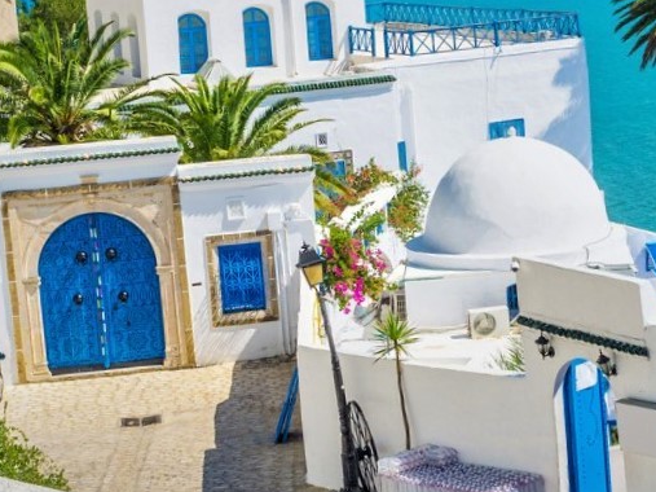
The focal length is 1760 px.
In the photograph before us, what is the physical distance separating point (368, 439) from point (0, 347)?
828cm

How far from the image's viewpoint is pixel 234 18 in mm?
38532

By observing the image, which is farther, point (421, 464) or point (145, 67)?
point (145, 67)

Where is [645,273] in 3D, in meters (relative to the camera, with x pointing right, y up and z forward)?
(4.44, -0.39, 24.60)

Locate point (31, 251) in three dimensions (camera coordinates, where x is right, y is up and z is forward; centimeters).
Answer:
(-468, -9, 2802)

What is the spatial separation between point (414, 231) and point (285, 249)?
3314 mm

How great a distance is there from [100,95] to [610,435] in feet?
59.7

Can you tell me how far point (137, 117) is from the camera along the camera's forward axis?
30.7 meters

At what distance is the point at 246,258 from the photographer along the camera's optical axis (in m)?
28.6

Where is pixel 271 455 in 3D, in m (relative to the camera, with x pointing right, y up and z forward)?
(-0.77, -2.83, 24.07)

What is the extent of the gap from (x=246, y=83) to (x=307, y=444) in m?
8.83

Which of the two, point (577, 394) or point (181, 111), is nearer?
point (577, 394)

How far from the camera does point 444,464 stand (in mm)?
21102

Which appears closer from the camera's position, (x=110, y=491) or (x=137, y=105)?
(x=110, y=491)

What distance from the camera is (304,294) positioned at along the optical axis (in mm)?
25361

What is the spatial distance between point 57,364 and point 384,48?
1272 cm

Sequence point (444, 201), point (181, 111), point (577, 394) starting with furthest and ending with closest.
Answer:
point (181, 111) > point (444, 201) > point (577, 394)

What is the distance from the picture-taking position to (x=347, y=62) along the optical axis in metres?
39.0

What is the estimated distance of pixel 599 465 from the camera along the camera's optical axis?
2040 centimetres

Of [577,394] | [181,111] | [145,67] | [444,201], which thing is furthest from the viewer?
[145,67]

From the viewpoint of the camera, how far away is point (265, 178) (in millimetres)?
28188

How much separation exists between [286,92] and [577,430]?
49.2 feet

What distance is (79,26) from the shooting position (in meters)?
34.0
